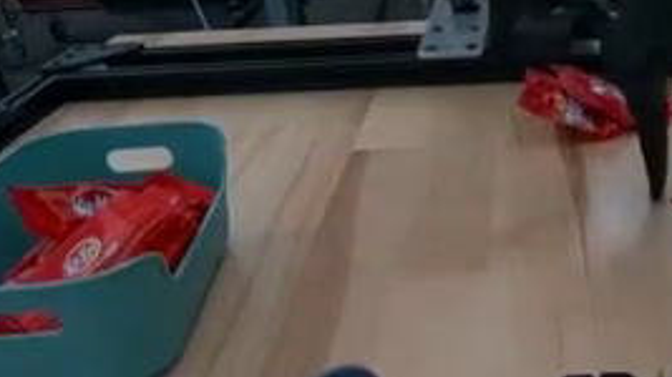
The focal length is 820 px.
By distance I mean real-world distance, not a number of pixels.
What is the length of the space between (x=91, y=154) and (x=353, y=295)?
161 mm

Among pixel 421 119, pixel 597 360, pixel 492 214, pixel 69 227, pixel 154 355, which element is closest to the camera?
pixel 597 360

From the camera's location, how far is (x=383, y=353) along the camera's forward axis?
0.34 metres

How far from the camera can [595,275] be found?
1.204ft

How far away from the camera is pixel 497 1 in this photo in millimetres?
603

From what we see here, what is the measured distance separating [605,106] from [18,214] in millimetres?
336

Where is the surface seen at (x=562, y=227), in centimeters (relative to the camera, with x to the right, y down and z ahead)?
(11.8, 2.0, 41.3)

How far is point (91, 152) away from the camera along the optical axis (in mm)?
454

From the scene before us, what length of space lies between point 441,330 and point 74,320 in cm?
14.3

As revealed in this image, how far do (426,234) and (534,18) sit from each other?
0.830 feet

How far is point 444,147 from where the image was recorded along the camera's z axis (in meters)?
0.52

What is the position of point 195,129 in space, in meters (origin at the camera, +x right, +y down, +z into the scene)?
(-0.069, -0.029, 0.447)

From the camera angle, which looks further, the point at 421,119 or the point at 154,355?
the point at 421,119

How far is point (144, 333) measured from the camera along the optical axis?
33.6 centimetres

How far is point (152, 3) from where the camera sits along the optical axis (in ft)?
9.68

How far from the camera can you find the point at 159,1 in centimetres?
293.1

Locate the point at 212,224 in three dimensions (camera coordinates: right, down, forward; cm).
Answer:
(-5.5, 1.8, 39.8)

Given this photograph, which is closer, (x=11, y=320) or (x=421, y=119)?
(x=11, y=320)

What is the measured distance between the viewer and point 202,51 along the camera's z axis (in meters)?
0.72

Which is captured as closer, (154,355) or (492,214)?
(154,355)

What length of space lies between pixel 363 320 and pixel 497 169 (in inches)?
6.32

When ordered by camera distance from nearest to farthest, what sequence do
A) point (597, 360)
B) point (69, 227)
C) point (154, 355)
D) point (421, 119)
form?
point (597, 360)
point (154, 355)
point (69, 227)
point (421, 119)

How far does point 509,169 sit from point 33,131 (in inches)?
13.72
